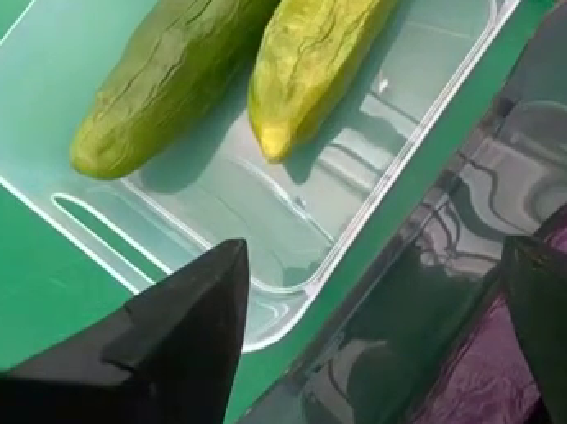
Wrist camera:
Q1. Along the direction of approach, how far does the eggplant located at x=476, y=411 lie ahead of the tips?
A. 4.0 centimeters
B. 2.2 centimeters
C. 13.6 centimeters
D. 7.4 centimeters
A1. A.

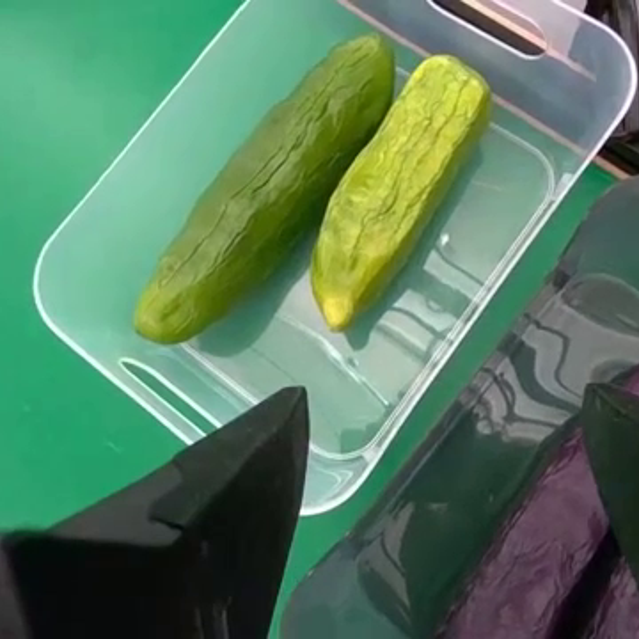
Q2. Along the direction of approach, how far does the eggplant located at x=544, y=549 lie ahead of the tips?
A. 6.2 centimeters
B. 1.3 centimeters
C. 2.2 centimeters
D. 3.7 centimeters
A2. A.

